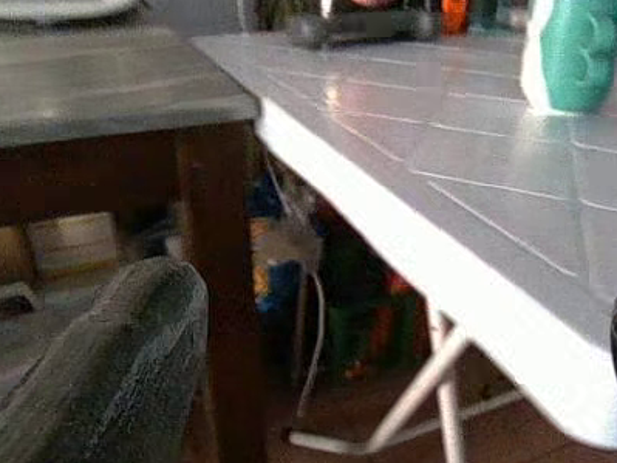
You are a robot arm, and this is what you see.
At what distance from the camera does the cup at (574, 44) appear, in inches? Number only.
18.2
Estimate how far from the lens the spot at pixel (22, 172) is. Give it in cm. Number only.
51.8
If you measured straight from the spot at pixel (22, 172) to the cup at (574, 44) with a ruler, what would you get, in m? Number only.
0.440
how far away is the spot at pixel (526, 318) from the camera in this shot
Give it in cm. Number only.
25.3
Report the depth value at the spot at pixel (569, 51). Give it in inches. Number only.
18.4
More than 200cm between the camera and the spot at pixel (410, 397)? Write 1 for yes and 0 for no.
0
